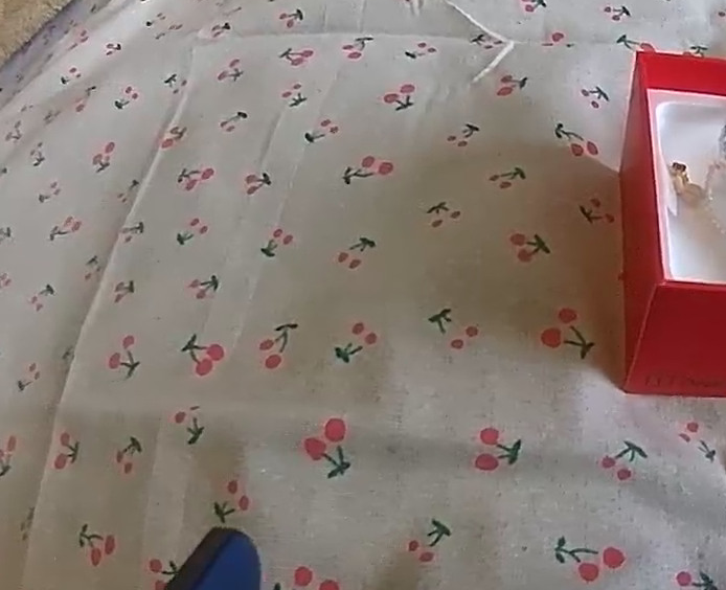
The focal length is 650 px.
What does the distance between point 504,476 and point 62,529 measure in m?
0.15

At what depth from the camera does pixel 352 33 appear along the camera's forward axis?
291 millimetres

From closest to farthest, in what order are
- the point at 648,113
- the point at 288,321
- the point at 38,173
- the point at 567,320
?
the point at 648,113 < the point at 567,320 < the point at 288,321 < the point at 38,173

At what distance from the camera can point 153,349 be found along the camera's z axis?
22.5 cm

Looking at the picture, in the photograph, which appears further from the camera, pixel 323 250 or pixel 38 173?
pixel 38 173

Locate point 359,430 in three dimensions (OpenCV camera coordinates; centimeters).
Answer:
(-0.2, 3.7, 17.6)

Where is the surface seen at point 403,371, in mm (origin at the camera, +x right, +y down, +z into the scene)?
(11, 22, 182)

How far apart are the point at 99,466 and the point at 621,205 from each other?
203 millimetres

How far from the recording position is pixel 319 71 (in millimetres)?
279

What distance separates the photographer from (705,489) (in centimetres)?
15.5

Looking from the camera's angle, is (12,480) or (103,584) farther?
(12,480)

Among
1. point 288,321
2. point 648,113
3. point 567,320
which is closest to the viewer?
point 648,113

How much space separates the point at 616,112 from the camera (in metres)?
0.24

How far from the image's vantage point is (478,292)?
0.19m

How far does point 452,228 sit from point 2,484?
201 mm

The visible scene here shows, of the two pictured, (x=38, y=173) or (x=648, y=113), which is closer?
(x=648, y=113)

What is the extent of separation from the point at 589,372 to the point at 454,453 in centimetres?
4.6

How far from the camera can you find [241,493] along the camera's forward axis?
0.589 feet

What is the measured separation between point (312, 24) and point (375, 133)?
8.9 cm

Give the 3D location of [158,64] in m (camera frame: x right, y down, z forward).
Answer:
(-0.116, -0.124, 0.324)

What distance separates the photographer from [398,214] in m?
0.22

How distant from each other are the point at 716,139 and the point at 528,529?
0.13 meters

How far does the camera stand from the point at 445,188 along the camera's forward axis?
0.22m
